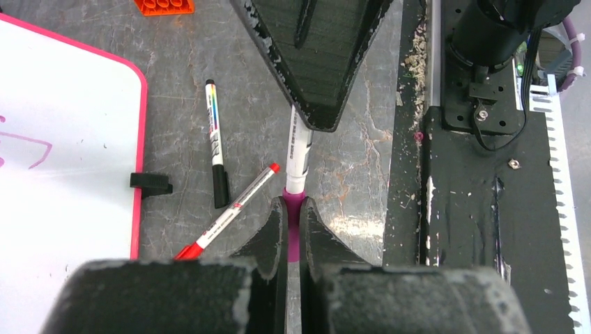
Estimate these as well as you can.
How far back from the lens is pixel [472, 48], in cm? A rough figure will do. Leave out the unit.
29
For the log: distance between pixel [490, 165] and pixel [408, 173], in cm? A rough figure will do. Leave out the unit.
7
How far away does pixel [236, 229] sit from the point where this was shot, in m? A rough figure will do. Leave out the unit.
0.28
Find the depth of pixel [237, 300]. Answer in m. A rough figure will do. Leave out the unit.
0.03
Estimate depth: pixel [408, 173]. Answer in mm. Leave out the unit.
306
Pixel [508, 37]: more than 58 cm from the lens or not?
No
